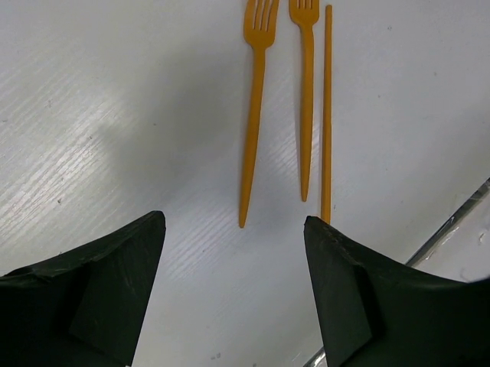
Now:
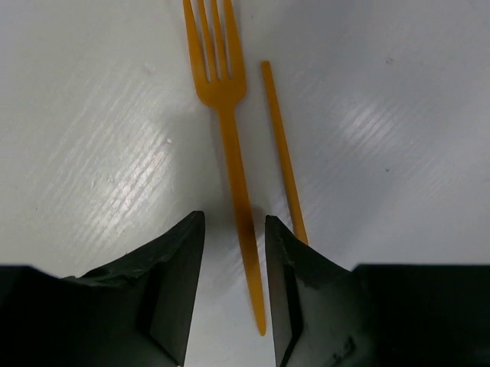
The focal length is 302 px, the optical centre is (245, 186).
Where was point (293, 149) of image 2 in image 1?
[334, 66]
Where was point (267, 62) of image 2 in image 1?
[330, 6]
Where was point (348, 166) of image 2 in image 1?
[361, 86]
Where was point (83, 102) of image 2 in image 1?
out of view
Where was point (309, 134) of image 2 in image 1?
[344, 59]
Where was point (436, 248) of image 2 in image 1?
[398, 157]
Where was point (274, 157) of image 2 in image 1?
[322, 68]
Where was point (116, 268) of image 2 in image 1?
on the gripper
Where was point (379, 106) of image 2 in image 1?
[382, 53]
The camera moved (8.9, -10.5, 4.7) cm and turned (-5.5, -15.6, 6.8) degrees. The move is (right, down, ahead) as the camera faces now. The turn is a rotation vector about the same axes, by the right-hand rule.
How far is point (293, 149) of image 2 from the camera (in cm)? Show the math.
In image 1: (334, 66)
Lens distortion: small
With the camera's turn undone = (334, 66) rotated by (5.5, 15.6, -6.8) degrees = (421, -4)
Disparity in y = -4 - 149 = -153 px
Pixels from centre = -4 - 186 = -190 px
Depth = (focal length * move down - pixels from centre * move ahead) / disparity = (302 * (-10.5) - (-190) * 4.7) / (-153) = (-3171 - (-893)) / (-153) = -2278 / (-153) = 14.9 cm
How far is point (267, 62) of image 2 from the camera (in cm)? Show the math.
In image 1: (330, 6)
Lens distortion: small
With the camera's turn undone = (330, 6) rotated by (5.5, 15.6, -6.8) degrees = (409, -78)
Disparity in x = 409 - 267 = 142 px
Pixels from centre = 409 - 245 = 164 px
Depth = (focal length * move right - pixels from centre * move ahead) / disparity = (302 * 8.9 - 164 * 4.7) / 142 = (2687.8 - 770.8) / 142 = 1917 / 142 = 13.5 cm
